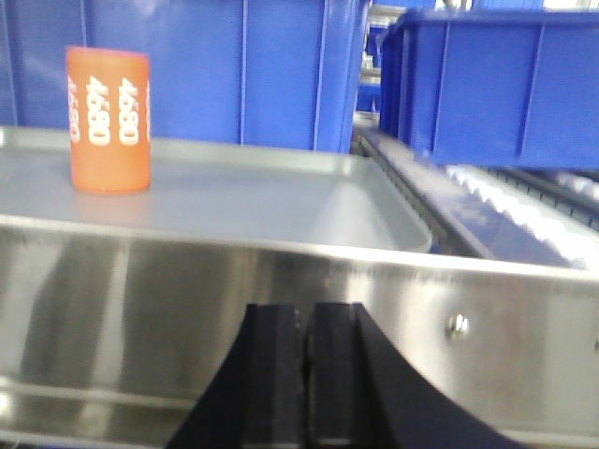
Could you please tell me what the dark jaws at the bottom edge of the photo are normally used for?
Gripping and picking up objects

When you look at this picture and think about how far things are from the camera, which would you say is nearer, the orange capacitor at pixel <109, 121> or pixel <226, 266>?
pixel <226, 266>

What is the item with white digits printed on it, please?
An orange block

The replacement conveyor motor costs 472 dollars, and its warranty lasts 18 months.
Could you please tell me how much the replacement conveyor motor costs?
The replacement conveyor motor costs 472 dollars.

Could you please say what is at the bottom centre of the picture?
The dark gripper is at the bottom centre of the picture.

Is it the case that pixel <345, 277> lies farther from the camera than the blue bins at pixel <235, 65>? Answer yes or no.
no

